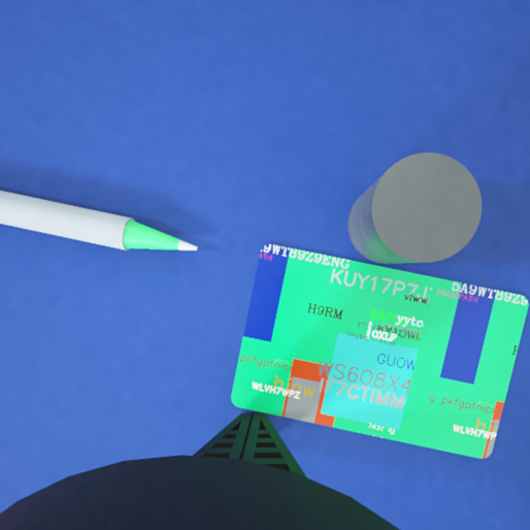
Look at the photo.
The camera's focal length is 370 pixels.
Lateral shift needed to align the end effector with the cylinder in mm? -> Right 40 mm
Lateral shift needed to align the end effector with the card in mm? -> Right 40 mm
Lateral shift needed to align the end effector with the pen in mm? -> Left 52 mm
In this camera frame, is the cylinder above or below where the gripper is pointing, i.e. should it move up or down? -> Up
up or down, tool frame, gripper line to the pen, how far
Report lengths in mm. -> Up 66 mm
